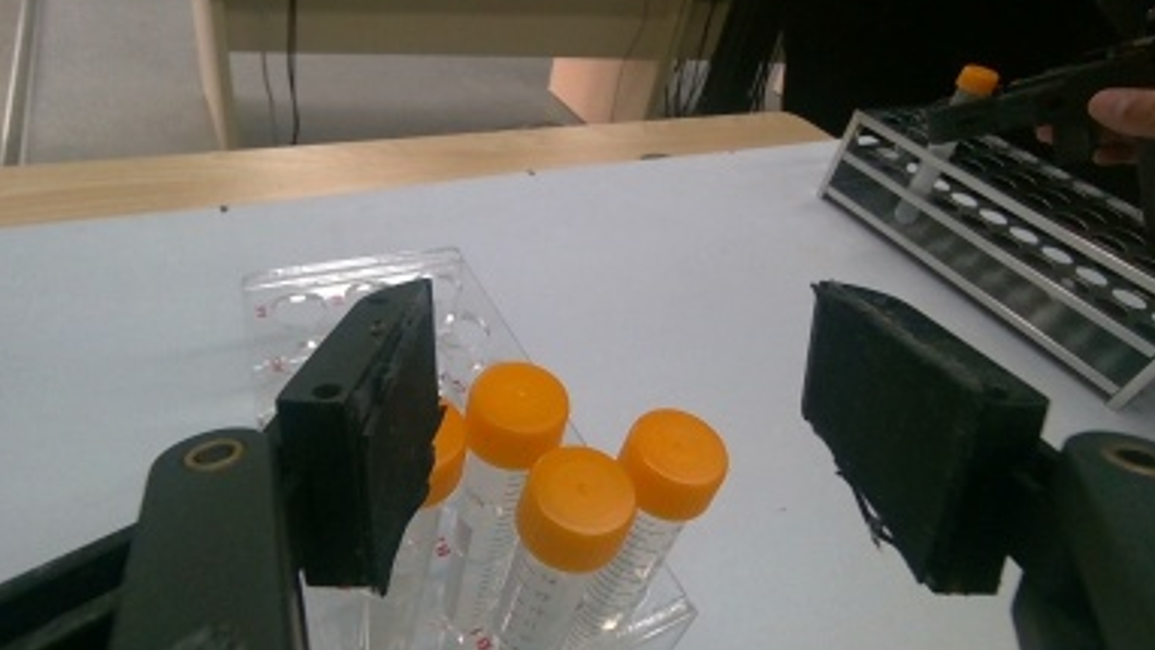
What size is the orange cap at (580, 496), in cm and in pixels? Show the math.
Physical size ~ 2.2 cm
Opposite edges: (551, 566), (599, 452)
Size in the image = sqrt((599 - 551)**2 + (566 - 452)**2) = 124 px
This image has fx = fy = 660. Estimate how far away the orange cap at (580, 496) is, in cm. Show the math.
Depth = focal length * physical size / size in the image = 660 * 2.2 / 124 = 11.7 cm
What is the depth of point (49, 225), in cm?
32.7
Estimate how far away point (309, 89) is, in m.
2.08
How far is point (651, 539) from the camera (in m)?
0.14
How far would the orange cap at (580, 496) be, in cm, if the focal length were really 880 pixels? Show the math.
Depth = focal length * physical size / size in the image = 880 * 2.2 / 124 = 15.6 cm
